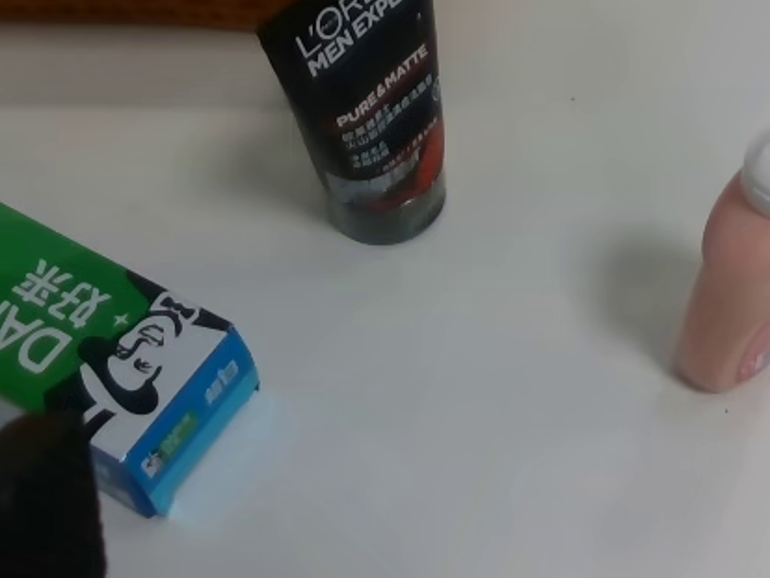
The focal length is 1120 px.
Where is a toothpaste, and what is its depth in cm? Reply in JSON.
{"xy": [77, 354], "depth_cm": 36.4}
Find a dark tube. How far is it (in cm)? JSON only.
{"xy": [367, 90], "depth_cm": 37.6}
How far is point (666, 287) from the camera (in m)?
0.429
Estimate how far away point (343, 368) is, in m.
0.409
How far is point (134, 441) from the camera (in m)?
0.346
